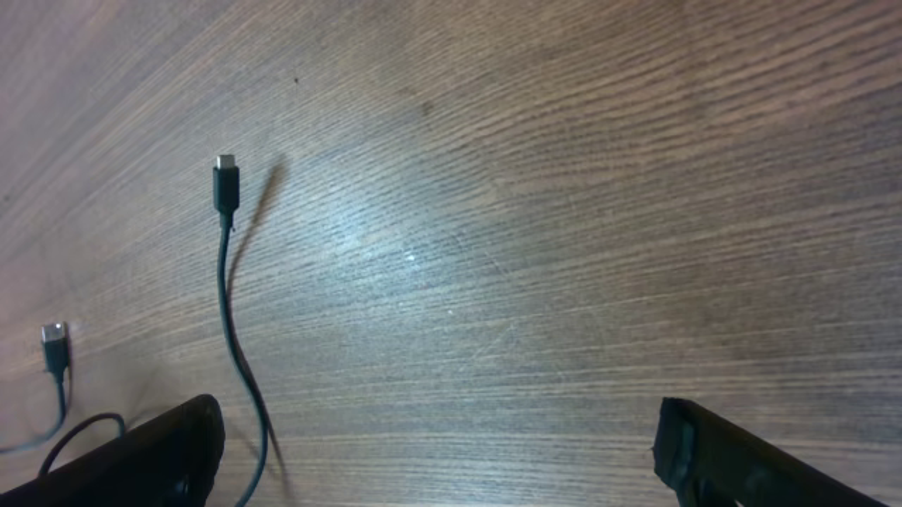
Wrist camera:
The side of the gripper that the black USB plug at [227, 183] is on is the left.
